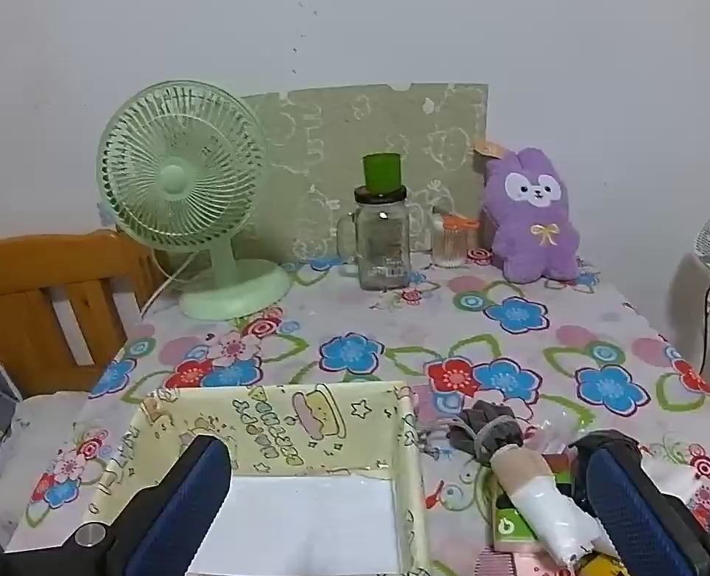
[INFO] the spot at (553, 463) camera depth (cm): 28.3
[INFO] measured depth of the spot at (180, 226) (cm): 51.7
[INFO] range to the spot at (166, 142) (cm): 46.5
